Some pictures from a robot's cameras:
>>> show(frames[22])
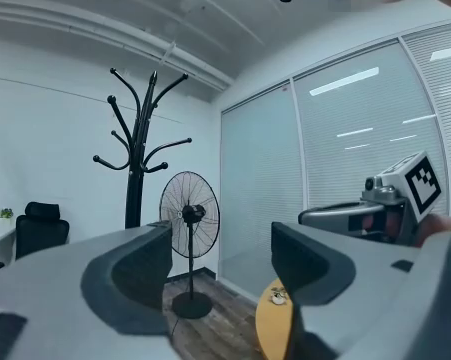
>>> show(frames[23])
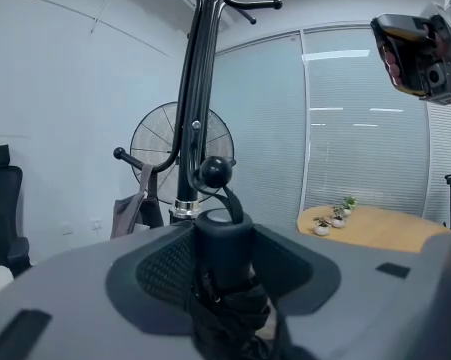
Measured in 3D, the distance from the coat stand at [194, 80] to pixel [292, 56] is 1.5 meters.
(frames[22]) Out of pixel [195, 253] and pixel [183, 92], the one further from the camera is pixel [183, 92].
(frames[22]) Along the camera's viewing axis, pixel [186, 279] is 1.9 meters out.
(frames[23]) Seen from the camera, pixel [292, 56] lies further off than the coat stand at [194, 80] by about 0.9 meters.
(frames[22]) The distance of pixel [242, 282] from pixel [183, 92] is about 2.7 meters.
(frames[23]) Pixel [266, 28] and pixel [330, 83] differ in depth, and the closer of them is pixel [330, 83].
